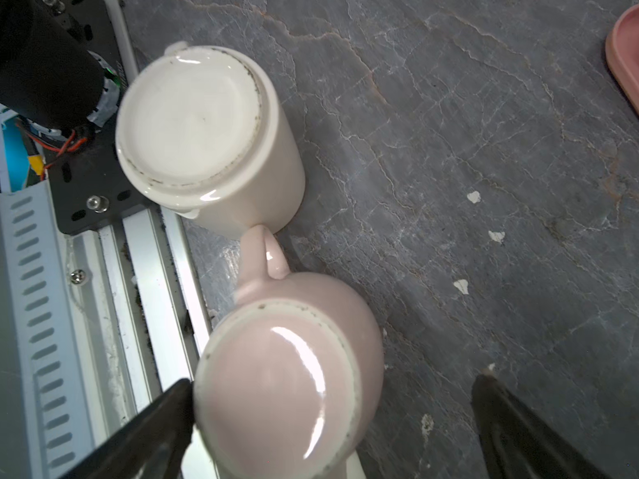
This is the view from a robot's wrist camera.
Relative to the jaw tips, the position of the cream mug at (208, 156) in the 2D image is higher.
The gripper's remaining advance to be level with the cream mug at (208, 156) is 0.067 metres.
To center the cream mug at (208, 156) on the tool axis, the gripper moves 0.055 metres to the left and 0.061 metres up.
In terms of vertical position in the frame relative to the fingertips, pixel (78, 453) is further down.
